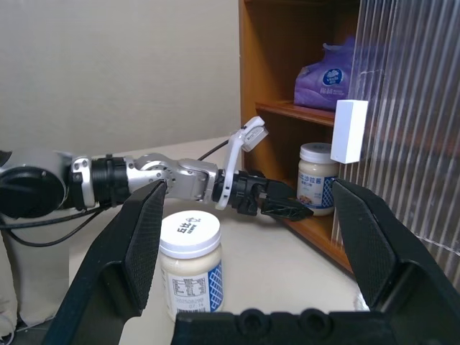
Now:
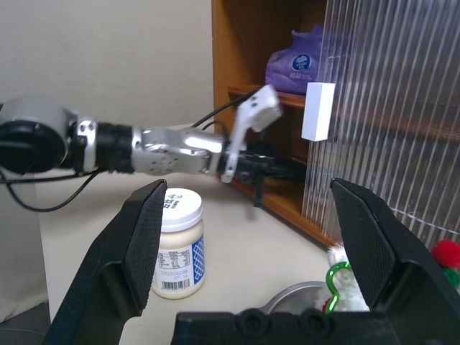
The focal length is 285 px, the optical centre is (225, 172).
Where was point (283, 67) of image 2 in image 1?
[313, 82]
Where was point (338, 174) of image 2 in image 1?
hidden
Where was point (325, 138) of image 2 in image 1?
[357, 160]
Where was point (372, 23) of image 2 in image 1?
[411, 33]
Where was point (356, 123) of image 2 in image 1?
[392, 144]
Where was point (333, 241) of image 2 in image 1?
hidden
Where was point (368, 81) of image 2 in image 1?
[406, 97]
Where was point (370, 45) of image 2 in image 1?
[408, 58]
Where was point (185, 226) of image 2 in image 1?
[201, 253]
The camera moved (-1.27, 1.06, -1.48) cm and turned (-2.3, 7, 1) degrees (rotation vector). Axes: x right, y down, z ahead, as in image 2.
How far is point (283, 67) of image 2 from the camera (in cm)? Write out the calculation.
In image 1: (313, 82)
Lens distortion: small
Without the rotation = (313, 82) rotated by (2.3, -7, -1) degrees = (275, 71)
Parallax in x = 275 - 283 = -8 px, too small to triangulate
Depth ≈ 38.3 cm
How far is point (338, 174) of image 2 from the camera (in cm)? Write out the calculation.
In image 1: hidden, so can't triangulate
Depth ≈ 29.8 cm
